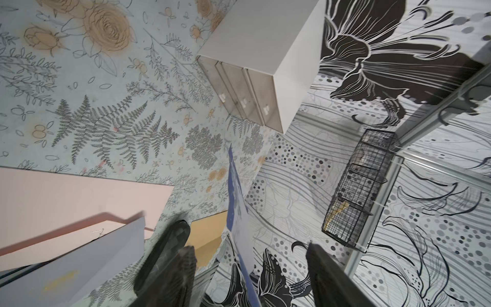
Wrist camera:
The lateral correction needed for the pink envelope at x=52, y=205 is to the left.
Along where the gripper points, the separation between its tips and the pink envelope at x=52, y=205 is 9.5 centimetres.
